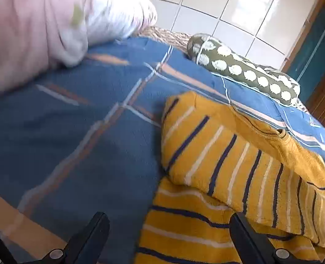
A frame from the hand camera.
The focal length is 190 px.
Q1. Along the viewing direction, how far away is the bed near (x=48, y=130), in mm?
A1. ~183 mm

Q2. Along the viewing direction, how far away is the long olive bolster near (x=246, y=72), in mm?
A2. ~538 mm

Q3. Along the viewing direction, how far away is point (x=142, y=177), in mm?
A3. ~180 mm

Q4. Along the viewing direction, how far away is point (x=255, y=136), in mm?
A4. ~304 mm

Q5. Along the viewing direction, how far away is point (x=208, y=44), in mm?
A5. ~516 mm

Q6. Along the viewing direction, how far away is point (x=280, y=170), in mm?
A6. ~220 mm

